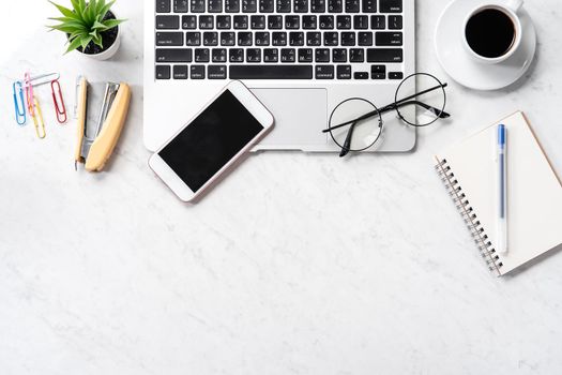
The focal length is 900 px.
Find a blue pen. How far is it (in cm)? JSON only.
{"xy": [502, 190], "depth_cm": 99.0}
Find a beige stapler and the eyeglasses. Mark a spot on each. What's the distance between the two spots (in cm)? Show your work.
Beige stapler: at (100, 122), depth ~ 100.9 cm
Eyeglasses: at (368, 118), depth ~ 100.5 cm
Difference across the image ~ 30.0 cm
Depth difference = 100.9 - 100.5 = 0.4 cm
Distance = sqrt(difference across the image**2 + depth difference**2) = sqrt(30.0**2 + 0.4**2) = 30.0 cm
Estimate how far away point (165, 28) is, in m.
1.003
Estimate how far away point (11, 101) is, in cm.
102.2
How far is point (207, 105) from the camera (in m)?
1.007
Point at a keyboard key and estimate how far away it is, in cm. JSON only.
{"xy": [271, 72], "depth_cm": 100.3}
